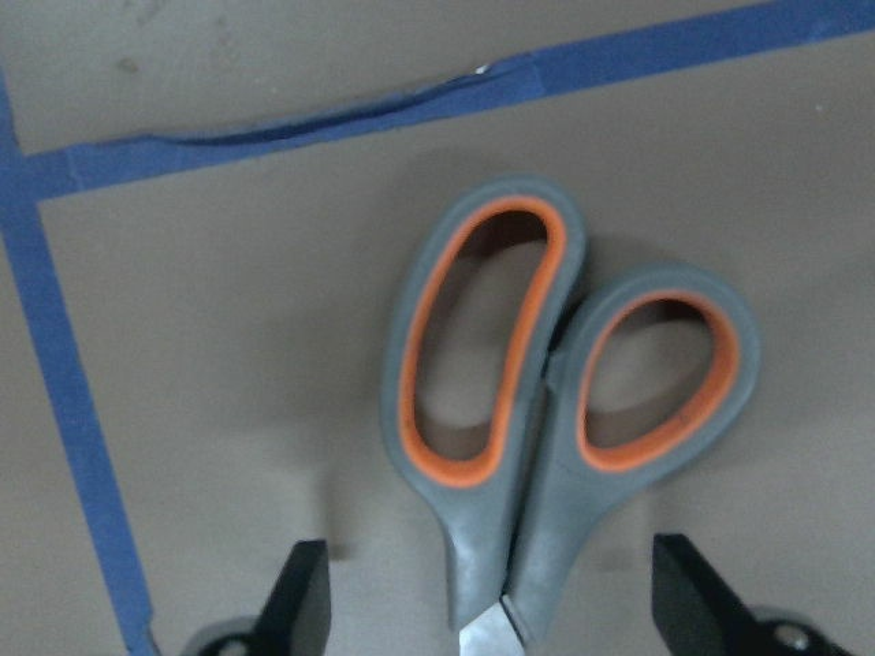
The horizontal and vertical correction to target the blue tape lines located at 77,409 is 9.8 centimetres left and 4.0 centimetres up.
On the wrist cam picture, the scissors located at 540,463 is away from where the fingers aim, vertically, by 3.0 centimetres up.
The side of the gripper that the scissors located at 540,463 is on is the right.
